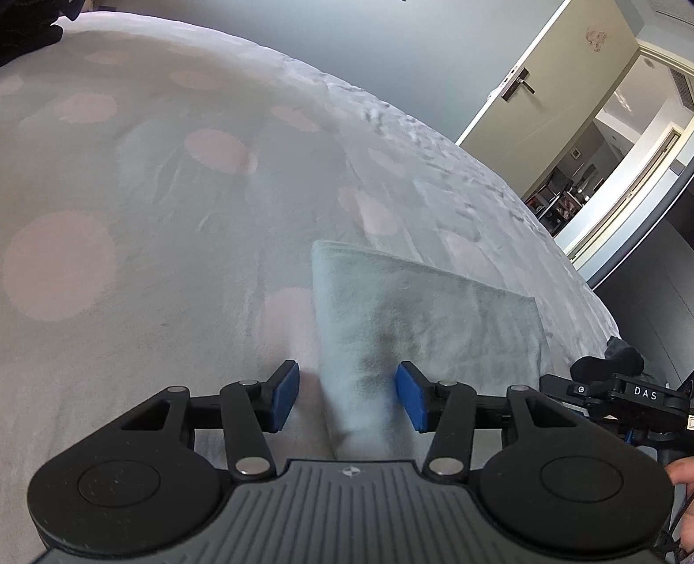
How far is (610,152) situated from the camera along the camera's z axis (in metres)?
4.587

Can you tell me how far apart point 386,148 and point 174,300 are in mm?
462

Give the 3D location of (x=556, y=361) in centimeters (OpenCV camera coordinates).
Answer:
(26.5, 9.9, 34.8)

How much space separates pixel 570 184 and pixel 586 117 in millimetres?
1911

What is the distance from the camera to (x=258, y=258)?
19.6 centimetres

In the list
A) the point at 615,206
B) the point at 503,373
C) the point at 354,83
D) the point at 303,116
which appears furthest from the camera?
the point at 615,206

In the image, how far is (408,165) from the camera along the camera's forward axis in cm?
50.9

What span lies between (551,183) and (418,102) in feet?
9.308

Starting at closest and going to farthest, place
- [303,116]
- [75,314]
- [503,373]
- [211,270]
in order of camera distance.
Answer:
1. [75,314]
2. [211,270]
3. [503,373]
4. [303,116]

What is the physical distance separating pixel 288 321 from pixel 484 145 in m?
2.051

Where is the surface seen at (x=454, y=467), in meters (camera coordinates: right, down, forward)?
(0.022, 0.038, 0.058)

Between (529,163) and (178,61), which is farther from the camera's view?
(529,163)

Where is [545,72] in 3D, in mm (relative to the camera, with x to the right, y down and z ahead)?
(1190, -1286, 1425)

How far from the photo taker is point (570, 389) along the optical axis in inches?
7.89

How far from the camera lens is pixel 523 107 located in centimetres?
161.3

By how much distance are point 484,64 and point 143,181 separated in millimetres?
2009

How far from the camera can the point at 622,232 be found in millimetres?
1387

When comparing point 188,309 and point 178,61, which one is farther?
point 178,61

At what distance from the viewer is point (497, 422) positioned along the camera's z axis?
8.7 centimetres

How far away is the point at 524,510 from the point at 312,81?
0.816m

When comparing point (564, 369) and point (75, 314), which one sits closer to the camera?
point (75, 314)

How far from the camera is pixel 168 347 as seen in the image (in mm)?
129

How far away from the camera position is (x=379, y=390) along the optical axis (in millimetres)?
149
